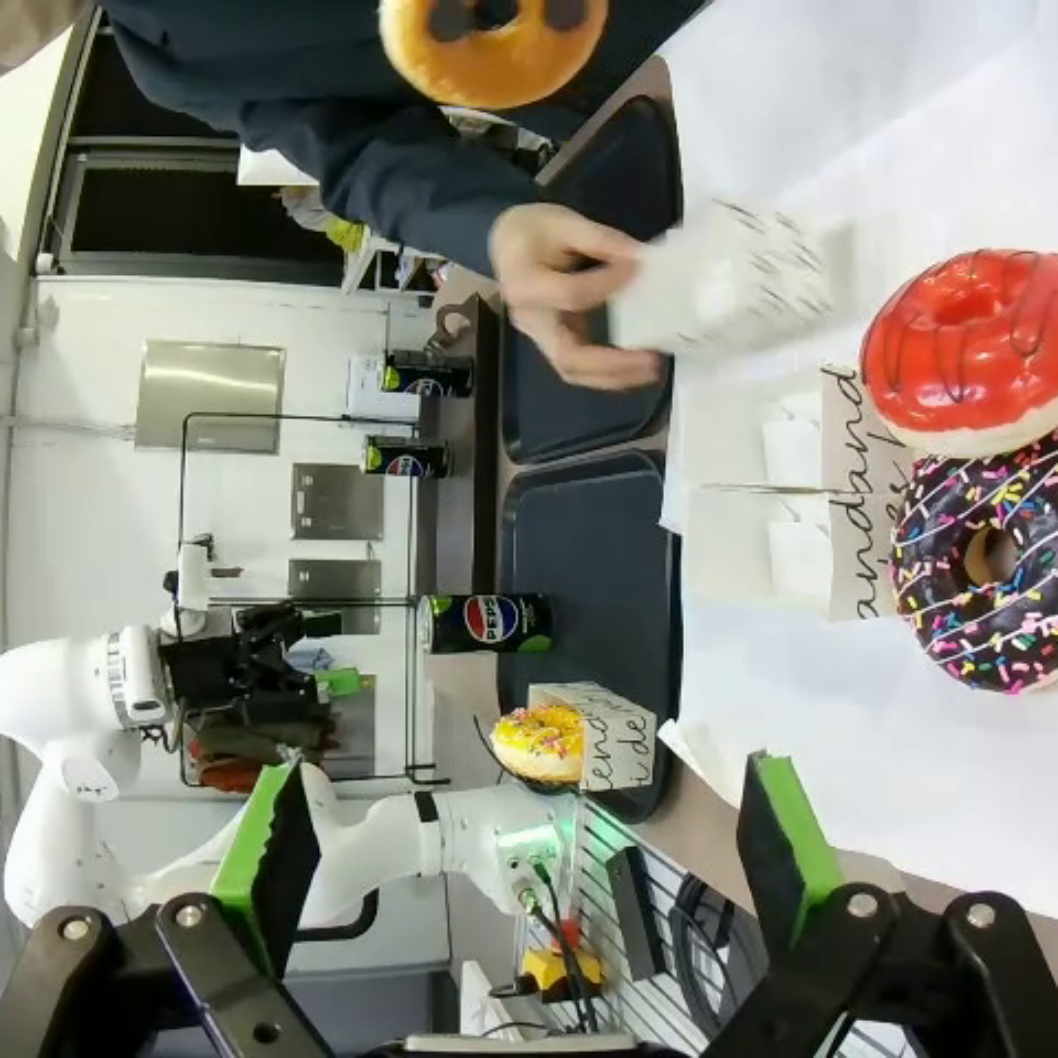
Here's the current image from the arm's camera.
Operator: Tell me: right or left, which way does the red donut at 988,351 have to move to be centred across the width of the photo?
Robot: left
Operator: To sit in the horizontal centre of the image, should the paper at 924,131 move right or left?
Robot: left
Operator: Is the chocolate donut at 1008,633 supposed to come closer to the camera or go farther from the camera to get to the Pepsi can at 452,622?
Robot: farther
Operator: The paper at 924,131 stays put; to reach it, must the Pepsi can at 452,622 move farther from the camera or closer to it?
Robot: closer
